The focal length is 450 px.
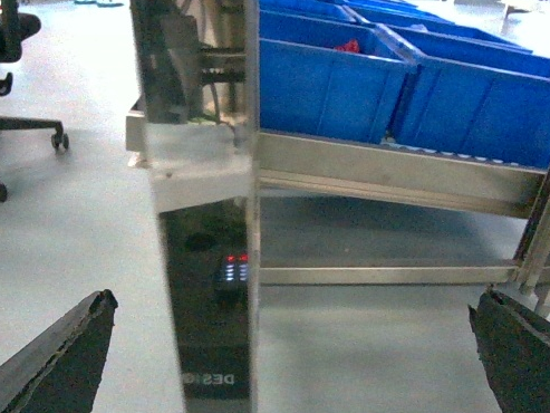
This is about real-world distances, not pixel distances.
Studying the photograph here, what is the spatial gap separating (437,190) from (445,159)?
0.068m

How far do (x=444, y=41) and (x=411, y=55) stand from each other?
340 mm

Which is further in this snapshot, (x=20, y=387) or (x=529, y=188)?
(x=529, y=188)

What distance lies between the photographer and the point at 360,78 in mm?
803

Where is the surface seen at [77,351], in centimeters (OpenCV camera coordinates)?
(-3.8, 2.8, 8.3)

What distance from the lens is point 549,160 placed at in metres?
0.919

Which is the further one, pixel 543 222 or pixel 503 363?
pixel 543 222

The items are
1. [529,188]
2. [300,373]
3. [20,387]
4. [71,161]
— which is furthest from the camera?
[71,161]

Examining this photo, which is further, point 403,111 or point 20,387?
point 403,111

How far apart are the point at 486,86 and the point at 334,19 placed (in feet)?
2.046

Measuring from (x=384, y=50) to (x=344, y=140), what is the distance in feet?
0.822

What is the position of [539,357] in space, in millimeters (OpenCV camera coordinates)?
(47, 27, 81)

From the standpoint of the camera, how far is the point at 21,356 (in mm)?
77

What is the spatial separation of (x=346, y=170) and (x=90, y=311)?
0.783 metres

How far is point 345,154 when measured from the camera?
0.829 m

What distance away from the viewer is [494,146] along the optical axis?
90.1cm

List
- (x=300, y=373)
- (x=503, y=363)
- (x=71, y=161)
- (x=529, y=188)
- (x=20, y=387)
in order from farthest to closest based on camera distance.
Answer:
(x=71, y=161)
(x=529, y=188)
(x=300, y=373)
(x=503, y=363)
(x=20, y=387)

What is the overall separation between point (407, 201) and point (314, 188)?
0.186m

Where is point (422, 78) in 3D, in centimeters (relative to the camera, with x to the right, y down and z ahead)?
(26.3, -23.0, 81.3)

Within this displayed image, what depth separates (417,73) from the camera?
2.685 ft

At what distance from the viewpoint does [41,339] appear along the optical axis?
8.1cm

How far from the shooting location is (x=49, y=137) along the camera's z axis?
63.83 inches

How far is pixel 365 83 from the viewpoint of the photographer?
31.86 inches
